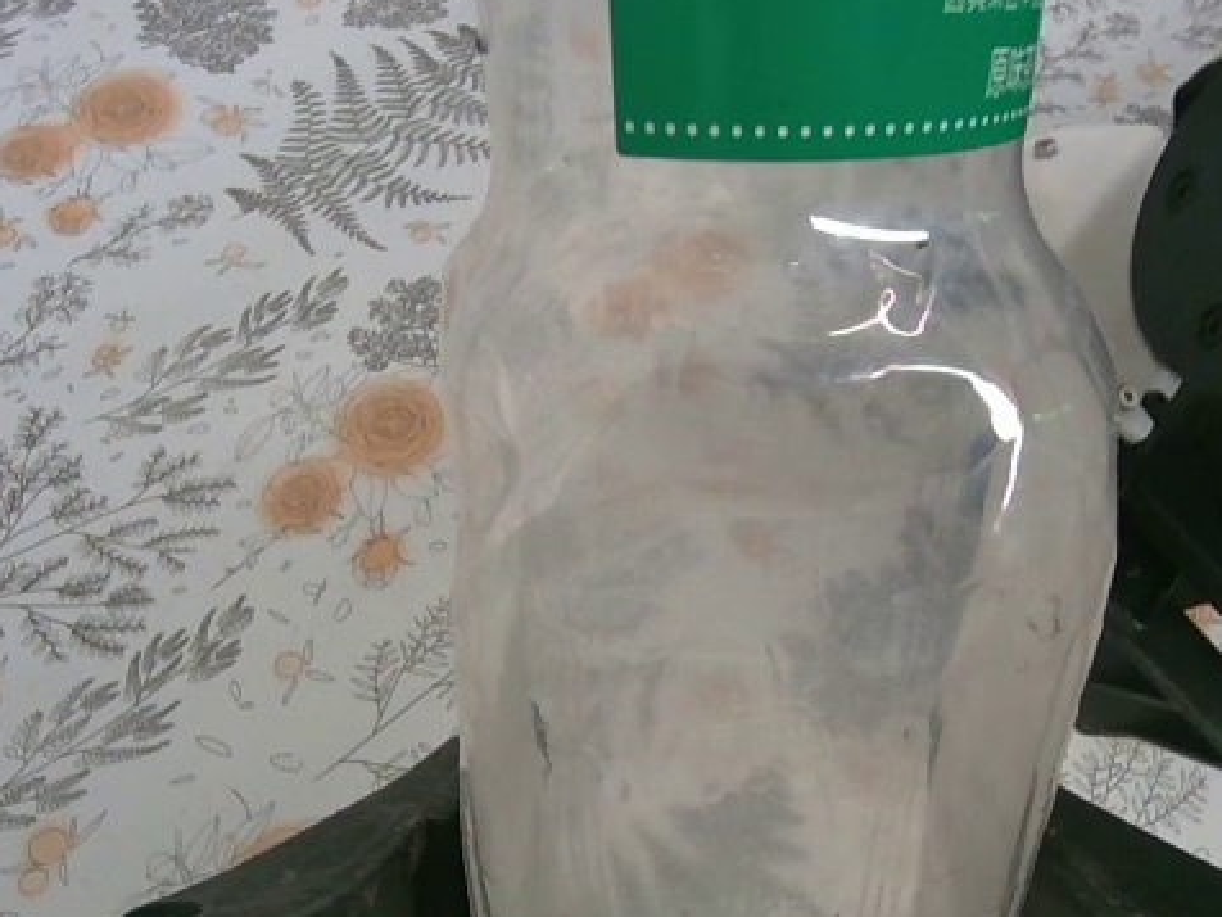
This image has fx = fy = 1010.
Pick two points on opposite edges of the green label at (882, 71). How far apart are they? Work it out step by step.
Physical size ≈ 2.9 cm
Endpoints: (614, 71), (1033, 71)
Apparent size = 1033 - 614 = 419 px
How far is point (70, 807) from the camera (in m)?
0.321
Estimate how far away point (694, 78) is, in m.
0.061
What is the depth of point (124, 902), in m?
0.312
